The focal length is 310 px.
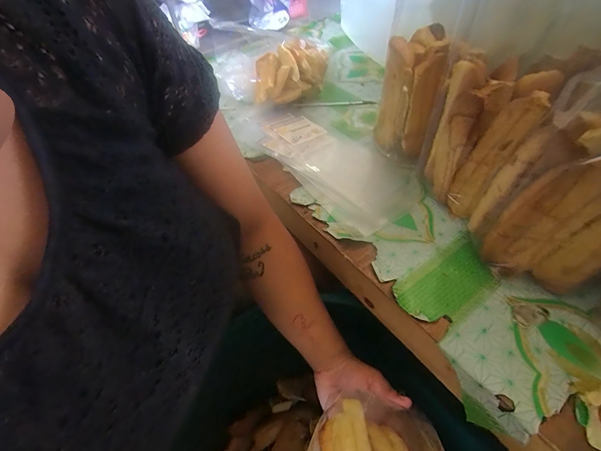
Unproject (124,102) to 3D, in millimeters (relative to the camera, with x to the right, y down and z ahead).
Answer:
(-98, -69, 172)

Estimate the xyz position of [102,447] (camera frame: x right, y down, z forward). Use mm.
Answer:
(-96, 107, 149)

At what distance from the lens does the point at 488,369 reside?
266 mm

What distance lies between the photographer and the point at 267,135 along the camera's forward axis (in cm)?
50.4

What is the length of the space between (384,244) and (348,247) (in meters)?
0.042

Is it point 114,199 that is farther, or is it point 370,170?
point 370,170

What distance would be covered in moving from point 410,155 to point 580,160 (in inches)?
8.76

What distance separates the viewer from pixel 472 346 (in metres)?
0.278

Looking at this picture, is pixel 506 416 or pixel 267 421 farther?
pixel 267 421

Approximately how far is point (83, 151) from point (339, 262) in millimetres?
283

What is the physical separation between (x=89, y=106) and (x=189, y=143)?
74 millimetres

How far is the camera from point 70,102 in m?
0.148

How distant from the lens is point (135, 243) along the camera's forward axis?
6.66 inches

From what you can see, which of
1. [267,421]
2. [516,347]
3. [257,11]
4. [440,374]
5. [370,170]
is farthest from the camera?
[257,11]

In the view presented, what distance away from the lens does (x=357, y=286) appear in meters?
0.367

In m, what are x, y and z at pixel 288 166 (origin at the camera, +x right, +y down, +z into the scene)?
(-0.017, -0.086, 0.450)

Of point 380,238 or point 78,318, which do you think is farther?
point 380,238

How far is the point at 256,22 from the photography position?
2174 mm

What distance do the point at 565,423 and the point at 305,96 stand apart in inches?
22.34

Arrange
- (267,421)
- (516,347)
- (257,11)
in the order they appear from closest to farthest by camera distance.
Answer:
1. (516,347)
2. (267,421)
3. (257,11)

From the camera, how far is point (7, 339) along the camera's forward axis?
0.413 ft

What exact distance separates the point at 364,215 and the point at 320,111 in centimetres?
27.5

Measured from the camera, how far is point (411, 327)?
312 mm
